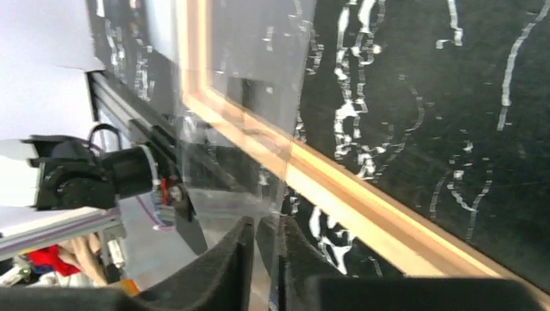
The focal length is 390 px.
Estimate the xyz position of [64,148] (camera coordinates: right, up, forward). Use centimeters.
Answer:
(-23.4, 0.7, 43.4)

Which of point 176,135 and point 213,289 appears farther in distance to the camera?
point 176,135

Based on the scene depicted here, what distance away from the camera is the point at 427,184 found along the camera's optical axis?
0.612 ft

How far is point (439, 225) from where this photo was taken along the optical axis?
0.608ft

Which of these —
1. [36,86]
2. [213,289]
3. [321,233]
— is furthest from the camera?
[36,86]

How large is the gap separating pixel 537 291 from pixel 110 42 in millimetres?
591

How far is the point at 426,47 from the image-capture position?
0.173 m

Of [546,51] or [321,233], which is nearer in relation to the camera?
[546,51]

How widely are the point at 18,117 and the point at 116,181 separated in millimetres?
355

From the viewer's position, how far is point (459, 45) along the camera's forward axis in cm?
16.1

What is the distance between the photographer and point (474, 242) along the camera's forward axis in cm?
17.1

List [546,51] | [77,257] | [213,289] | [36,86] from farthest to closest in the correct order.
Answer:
1. [77,257]
2. [36,86]
3. [546,51]
4. [213,289]

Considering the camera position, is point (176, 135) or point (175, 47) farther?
point (176, 135)

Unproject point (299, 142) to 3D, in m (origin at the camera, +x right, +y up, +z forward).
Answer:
(0.016, 0.009, 0.262)

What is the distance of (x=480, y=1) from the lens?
5.95 inches

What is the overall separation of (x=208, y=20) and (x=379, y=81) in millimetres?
185

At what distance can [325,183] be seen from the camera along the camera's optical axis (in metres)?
0.236

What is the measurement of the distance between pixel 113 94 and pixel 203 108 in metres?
0.333

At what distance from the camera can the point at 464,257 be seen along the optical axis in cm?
17.2

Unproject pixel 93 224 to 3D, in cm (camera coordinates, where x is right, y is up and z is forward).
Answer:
(-37.2, -14.1, 78.8)

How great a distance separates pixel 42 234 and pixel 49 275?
442mm

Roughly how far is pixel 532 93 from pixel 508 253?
67 mm

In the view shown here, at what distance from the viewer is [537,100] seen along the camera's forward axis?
0.141 m
